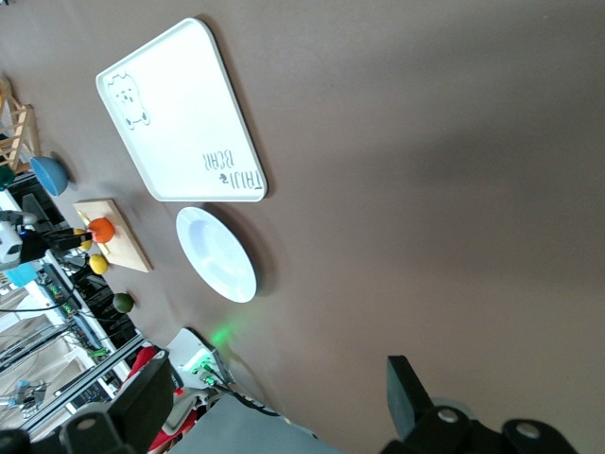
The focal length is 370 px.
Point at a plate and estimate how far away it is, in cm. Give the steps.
Pixel: (213, 250)
Endpoints: (181, 211), (251, 298)
Size in the image = √((251 - 181)² + (298 - 211)²) = 112 px
Real size ≈ 21.5 cm
Distance = focal length · real size / size in the image = 370 · 21.5 / 112 = 71.0 cm
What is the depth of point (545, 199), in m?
0.322
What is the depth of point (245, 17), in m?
0.426
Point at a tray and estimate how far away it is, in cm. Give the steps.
Pixel: (168, 98)
Endpoints: (148, 44), (206, 201)
Size in the image = √((206 - 148)² + (201 - 44)²) = 167 px
Real size ≈ 26.8 cm
Distance = focal length · real size / size in the image = 370 · 26.8 / 167 = 59.4 cm
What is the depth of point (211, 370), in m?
1.099
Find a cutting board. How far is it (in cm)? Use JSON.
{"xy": [123, 251], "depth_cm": 114.2}
